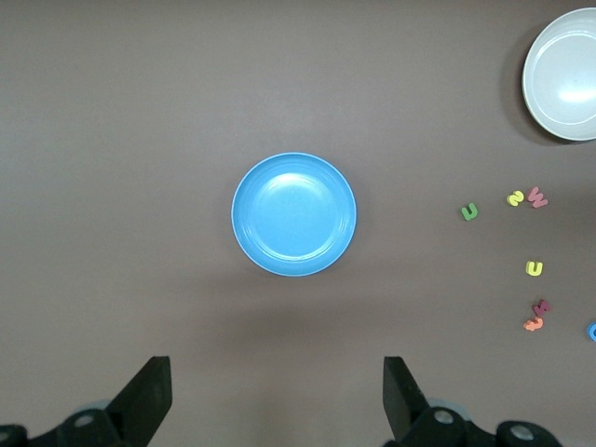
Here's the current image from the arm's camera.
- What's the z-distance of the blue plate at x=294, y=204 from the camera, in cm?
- Approx. 59.0 centimeters
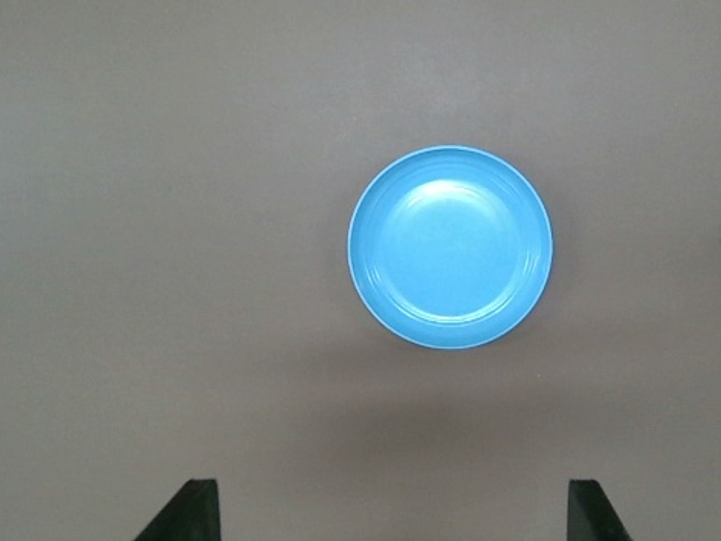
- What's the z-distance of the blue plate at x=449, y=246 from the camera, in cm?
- Approx. 59.2 centimeters
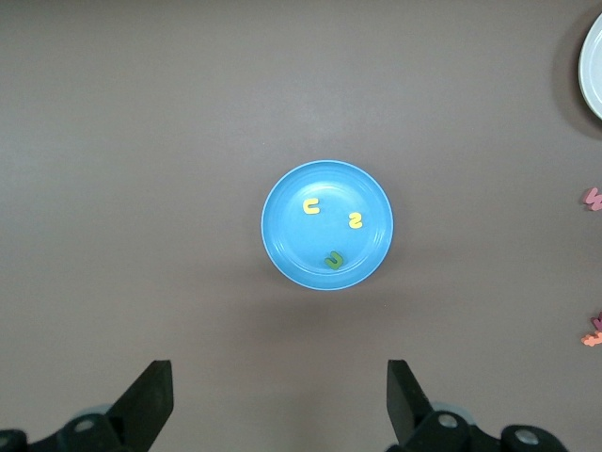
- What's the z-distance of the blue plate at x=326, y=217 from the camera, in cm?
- Approx. 56.5 centimeters
